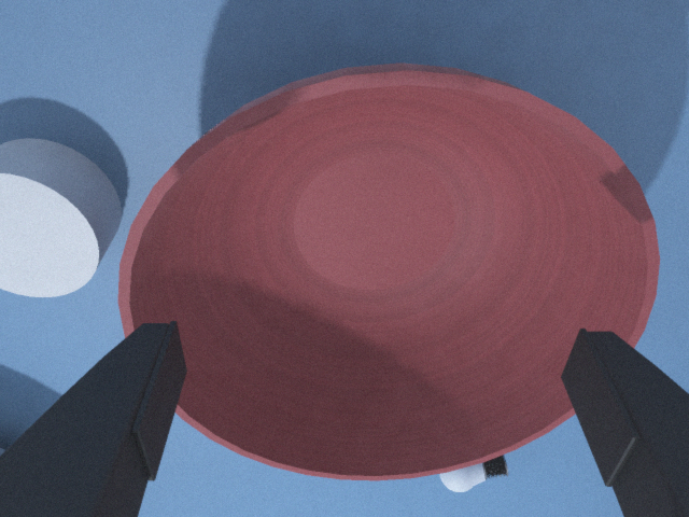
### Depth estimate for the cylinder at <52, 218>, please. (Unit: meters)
roughly 0.171 meters

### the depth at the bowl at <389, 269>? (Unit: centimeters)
roughly 21.3 centimeters

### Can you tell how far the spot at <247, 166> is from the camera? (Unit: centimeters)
roughly 17.0 centimeters

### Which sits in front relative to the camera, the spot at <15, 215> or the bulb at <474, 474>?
the spot at <15, 215>

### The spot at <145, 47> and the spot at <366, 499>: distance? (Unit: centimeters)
roughly 26.3 centimeters

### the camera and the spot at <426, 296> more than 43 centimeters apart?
no

